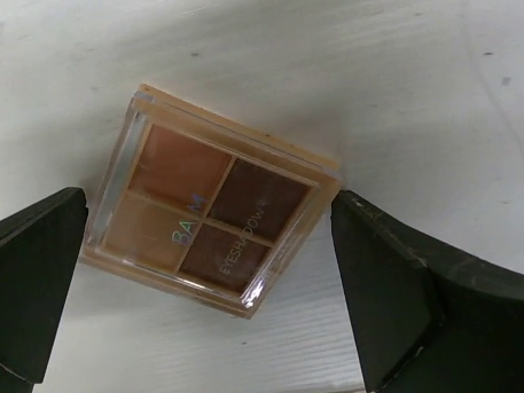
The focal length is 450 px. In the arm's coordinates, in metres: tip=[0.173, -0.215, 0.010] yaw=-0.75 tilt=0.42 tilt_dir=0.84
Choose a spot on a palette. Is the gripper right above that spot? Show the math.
Palette: at (211, 218)
Spot straight below the gripper: (205, 199)
Gap right in the picture ≈ 0.002 m
Gap up in the picture ≈ -0.008 m
Picture right, in the arm's axes = (cos(yaw), sin(yaw)) = (cos(-0.75), sin(-0.75)) = (0.732, -0.682)
Picture up, in the arm's axes = (-sin(yaw), cos(yaw)) = (0.682, 0.732)
Move = gap right * picture right + gap up * picture up = 0.002 * (0.732, -0.682) + (-0.008) * (0.682, 0.732) = (-0.004, -0.007) m
New position = tip + move = (0.173, -0.215) + (-0.004, -0.007) = (0.169, -0.222) m
Distance to move = sqrt((-0.004)^2 + (-0.007)^2) = 0.008 m
Lined up (within 0.02 m)? 0.008 < 0.02, so yes
